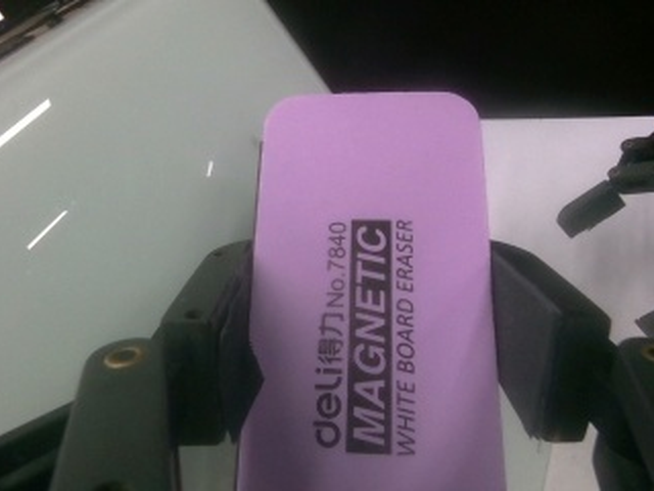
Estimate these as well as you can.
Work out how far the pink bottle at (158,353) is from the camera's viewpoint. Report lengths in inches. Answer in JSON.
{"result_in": null}
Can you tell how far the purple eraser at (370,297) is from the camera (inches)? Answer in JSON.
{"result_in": 3.2}
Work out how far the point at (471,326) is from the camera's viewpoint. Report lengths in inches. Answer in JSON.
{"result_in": 3.1}
